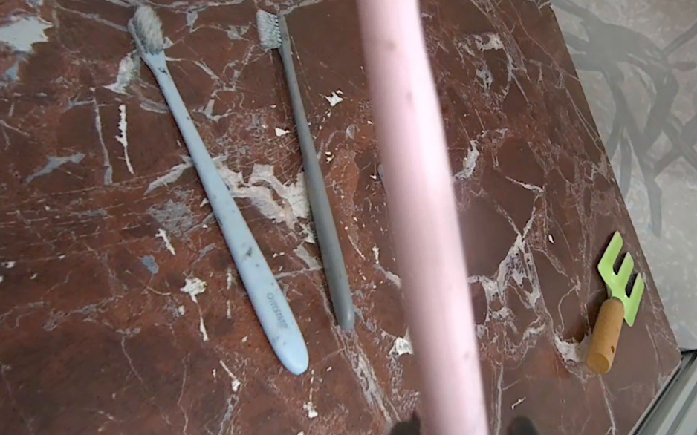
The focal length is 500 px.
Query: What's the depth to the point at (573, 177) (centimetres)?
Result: Approx. 51 cm.
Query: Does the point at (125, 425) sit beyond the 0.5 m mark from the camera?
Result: No.
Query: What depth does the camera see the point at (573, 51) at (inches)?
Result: Approx. 26 in.
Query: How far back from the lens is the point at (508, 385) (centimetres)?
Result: Approx. 36 cm.
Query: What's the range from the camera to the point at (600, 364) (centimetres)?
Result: Approx. 40 cm.
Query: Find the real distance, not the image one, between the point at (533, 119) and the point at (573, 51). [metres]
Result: Approx. 0.25 m.
